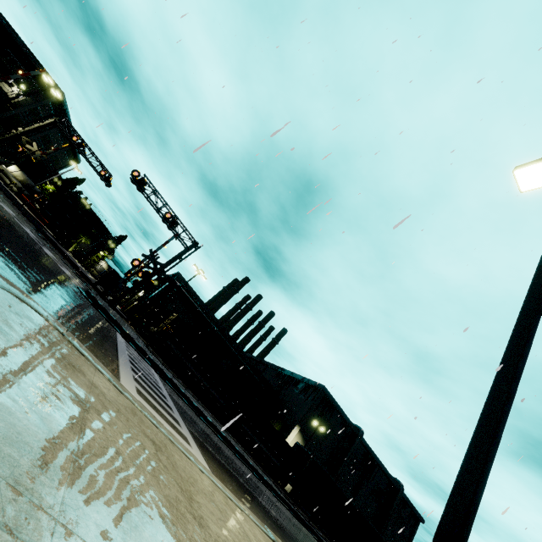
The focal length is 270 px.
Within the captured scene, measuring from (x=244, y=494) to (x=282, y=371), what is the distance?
175ft

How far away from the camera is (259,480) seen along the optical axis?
16.5 metres

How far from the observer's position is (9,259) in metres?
5.34

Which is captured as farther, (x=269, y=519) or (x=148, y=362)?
(x=148, y=362)

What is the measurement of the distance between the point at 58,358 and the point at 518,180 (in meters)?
10.2

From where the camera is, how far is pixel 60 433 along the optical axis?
1485 millimetres

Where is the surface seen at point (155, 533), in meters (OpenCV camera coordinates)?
(-0.65, 1.46, 1.51)

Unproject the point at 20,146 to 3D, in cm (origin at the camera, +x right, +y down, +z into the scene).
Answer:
(-2552, -1265, 2764)

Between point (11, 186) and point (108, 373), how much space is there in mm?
60188

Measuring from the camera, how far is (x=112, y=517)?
4.25 feet

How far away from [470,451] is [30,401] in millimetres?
3976

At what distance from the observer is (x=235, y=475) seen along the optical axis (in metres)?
8.76

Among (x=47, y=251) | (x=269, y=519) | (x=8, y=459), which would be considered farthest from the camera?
(x=47, y=251)

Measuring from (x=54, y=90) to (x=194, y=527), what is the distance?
4081cm

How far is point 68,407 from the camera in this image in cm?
180

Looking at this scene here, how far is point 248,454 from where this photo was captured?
2748cm

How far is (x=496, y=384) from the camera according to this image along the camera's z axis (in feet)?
11.0

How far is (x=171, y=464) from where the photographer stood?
9.07 feet

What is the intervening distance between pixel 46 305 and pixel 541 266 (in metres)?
8.56

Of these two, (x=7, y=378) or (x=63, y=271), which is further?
(x=63, y=271)

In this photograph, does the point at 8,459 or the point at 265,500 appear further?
the point at 265,500

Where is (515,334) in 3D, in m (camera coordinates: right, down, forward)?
(3.37, 0.87, 3.73)

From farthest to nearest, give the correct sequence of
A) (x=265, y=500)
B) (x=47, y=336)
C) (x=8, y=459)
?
(x=265, y=500)
(x=47, y=336)
(x=8, y=459)
